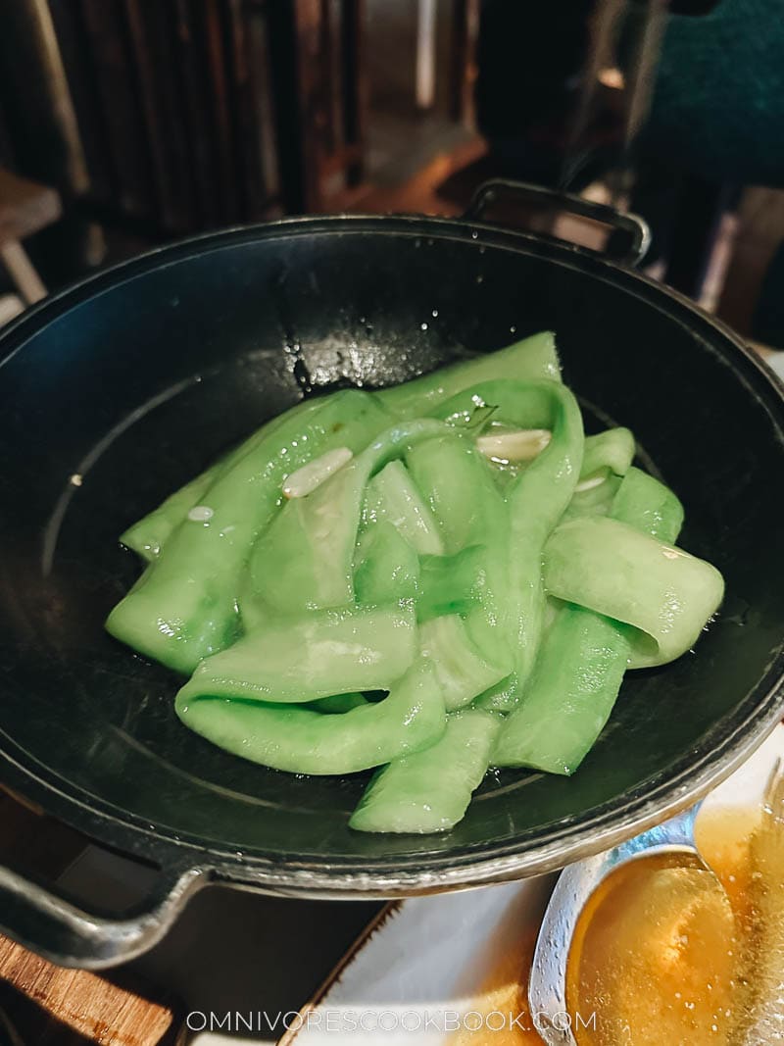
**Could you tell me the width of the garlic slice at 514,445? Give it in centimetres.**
1 centimetre

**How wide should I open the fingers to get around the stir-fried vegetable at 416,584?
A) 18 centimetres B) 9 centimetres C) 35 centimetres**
A) 18 centimetres

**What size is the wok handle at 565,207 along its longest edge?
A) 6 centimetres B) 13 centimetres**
A) 6 centimetres

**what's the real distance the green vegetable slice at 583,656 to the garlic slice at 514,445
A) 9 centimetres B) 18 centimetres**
A) 9 centimetres

